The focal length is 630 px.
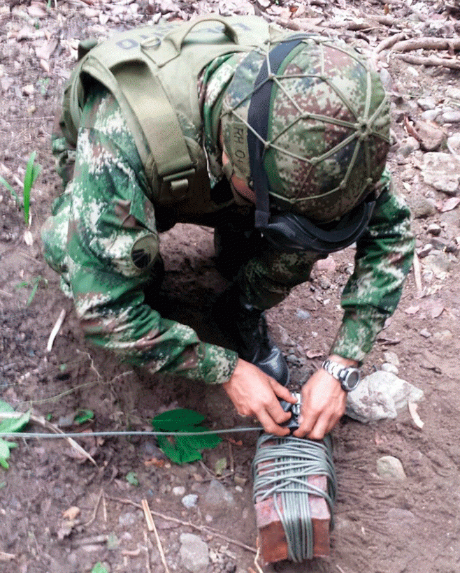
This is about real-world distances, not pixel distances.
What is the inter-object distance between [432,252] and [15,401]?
227 cm

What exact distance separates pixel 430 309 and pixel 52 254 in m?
1.88

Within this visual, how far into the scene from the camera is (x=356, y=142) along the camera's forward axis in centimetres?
173

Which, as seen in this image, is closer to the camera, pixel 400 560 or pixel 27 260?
pixel 400 560

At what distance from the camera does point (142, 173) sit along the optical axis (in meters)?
2.01

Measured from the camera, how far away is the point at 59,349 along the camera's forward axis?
2.76 m

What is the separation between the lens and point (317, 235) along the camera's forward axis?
1911 millimetres

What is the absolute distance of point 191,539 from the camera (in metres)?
2.39

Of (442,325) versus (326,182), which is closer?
(326,182)

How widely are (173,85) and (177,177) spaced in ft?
0.99

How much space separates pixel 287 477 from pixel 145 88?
142cm

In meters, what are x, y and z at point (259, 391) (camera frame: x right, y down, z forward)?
(0.11, 0.38, 2.31)

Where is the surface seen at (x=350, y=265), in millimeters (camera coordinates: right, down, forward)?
(662, -117, 3477)

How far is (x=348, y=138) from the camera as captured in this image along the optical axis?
1727 mm

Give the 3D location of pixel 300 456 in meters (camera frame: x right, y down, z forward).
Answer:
(0.26, 0.62, 2.32)

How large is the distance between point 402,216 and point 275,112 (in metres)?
0.86

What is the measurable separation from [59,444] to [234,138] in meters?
1.40

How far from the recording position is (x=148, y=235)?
79.9 inches

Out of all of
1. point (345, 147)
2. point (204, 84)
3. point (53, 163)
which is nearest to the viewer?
point (345, 147)

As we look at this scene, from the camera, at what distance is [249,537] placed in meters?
2.44

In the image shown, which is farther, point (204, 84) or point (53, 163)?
point (53, 163)

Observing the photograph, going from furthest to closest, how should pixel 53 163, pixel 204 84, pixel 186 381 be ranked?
pixel 53 163, pixel 186 381, pixel 204 84

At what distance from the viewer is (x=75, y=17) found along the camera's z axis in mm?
4246
